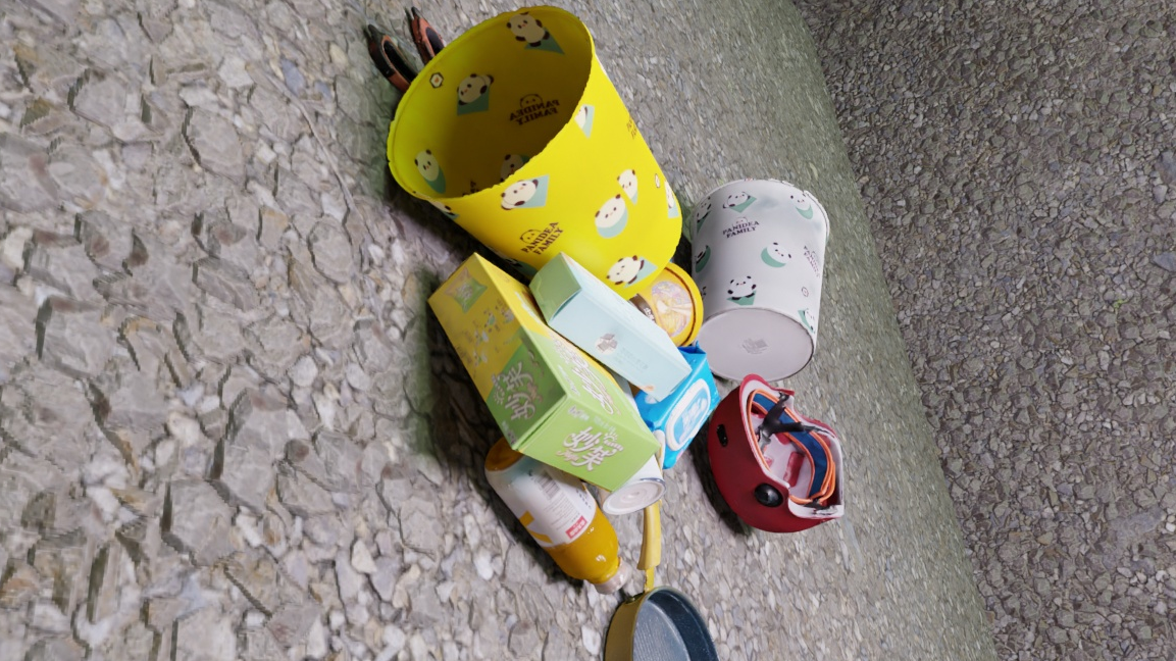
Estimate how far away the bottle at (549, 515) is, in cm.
89.3
